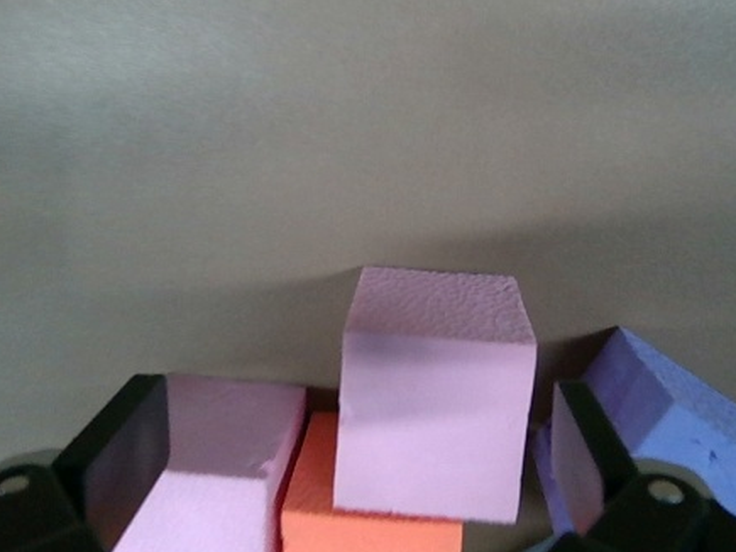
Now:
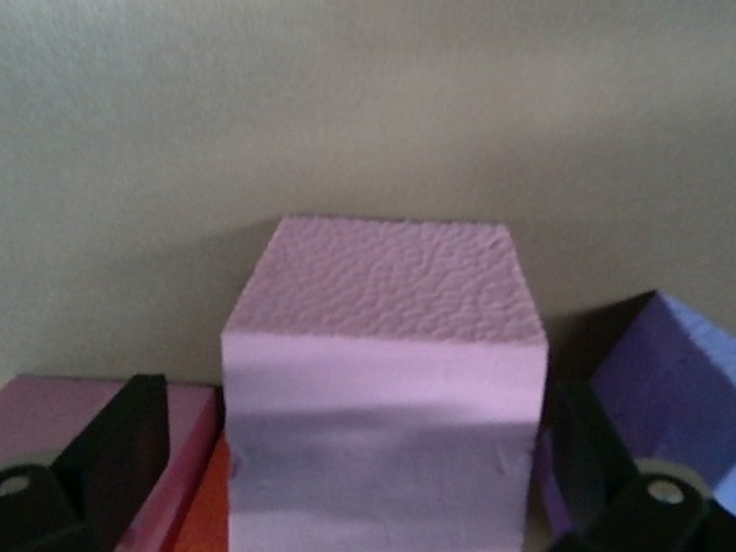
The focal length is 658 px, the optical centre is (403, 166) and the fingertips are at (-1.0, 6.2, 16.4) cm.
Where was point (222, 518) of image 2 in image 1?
[328, 460]
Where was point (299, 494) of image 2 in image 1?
[381, 441]
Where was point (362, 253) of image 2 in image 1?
[420, 290]
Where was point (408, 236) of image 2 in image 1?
[449, 281]
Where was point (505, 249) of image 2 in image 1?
[513, 292]
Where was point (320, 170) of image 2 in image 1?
[390, 235]
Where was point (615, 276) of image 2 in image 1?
[589, 315]
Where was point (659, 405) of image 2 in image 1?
[614, 399]
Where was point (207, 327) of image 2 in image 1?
[305, 342]
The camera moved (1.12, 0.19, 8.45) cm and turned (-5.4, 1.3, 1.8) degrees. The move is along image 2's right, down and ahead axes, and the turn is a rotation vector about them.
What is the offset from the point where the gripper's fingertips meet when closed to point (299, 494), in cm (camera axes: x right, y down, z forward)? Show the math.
Match in image 1: (381, 441)
Lens distortion: small
Without the rotation = (381, 441) rotated by (5.4, -1.3, -1.8) degrees = (374, 372)
Disparity in y = 372 - 494 = -122 px
Pixels from centre = 372 - 166 = 206 px
Depth = (focal length · move down - pixels from centre · move ahead) / disparity = (658 · 0.19 - 206 · 8.45) / (-122) = (125.02 - 1740.7) / (-122) = -1615.68 / (-122) = 13.2 cm
Right of the camera = (x - centre x) · depth / focal length = (299 - 403) · 13.2 / 658 = -2.1 cm
Down from the camera = (y - centre y) · depth / focal length = (494 - 166) · 13.2 / 658 = 6.6 cm
Offset = (right, down, depth) - fingertips = (-2.1, 6.6, 13.2) - (-1.0, 6.2, 16.4) = (-1.1, 0.4, -3.2) cm
Between the fingers? maybe
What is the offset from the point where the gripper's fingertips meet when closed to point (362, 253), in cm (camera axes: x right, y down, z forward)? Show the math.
Match in image 1: (420, 290)
Lens distortion: small
Without the rotation = (420, 290) rotated by (5.4, -1.3, -1.8) degrees = (408, 226)
Disparity in x = 408 - 362 = 46 px
Pixels from centre = 408 - 403 = 5 px
Depth = (focal length · move right - pixels from centre · move ahead) / disparity = (658 · 1.12 - 5 · 8.45) / 46 = (736.96 - 42.25) / 46 = 694.71 / 46 = 15.1 cm
Right of the camera = (x - centre x) · depth / focal length = (362 - 403) · 15.1 / 658 = -0.9 cm
Down from the camera = (y - centre y) · depth / focal length = (253 - 166) · 15.1 / 658 = 2.0 cm
Offset = (right, down, depth) - fingertips = (-0.9, 2.0, 15.1) - (-1.0, 6.2, 16.4) = (0.1, -4.2, -1.3) cm
Between the fingers? no
